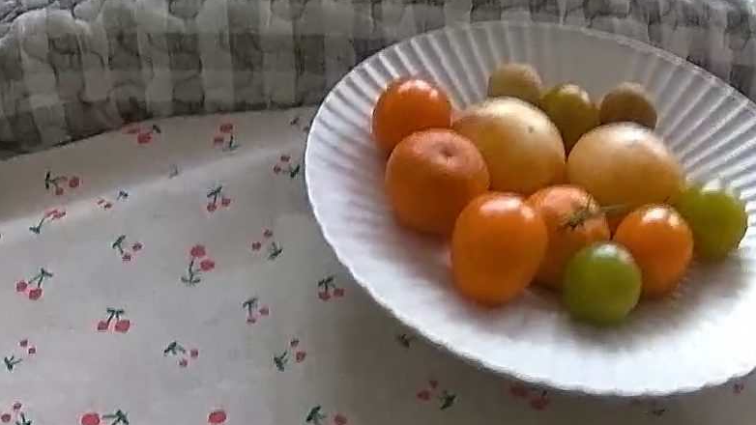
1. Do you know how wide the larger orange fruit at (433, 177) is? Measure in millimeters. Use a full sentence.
A gripper closing on the larger orange fruit at (433, 177) needs an opening of about 33 mm.
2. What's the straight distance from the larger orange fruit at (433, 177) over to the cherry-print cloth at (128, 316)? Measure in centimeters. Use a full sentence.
The larger orange fruit at (433, 177) and the cherry-print cloth at (128, 316) sit about 12.7 cm from each other.
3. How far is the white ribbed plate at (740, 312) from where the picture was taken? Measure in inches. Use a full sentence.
The distance from the camera to the white ribbed plate at (740, 312) is 9.4 in.
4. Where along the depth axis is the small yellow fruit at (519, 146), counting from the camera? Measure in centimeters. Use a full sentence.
The distance between the lens and the small yellow fruit at (519, 146) is 26.9 cm.
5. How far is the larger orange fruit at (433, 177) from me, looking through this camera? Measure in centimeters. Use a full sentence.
The larger orange fruit at (433, 177) is at a depth of 24.7 cm.
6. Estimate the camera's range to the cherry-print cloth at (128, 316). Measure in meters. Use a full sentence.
From where the picture was taken, the cherry-print cloth at (128, 316) is about 0.262 m away.
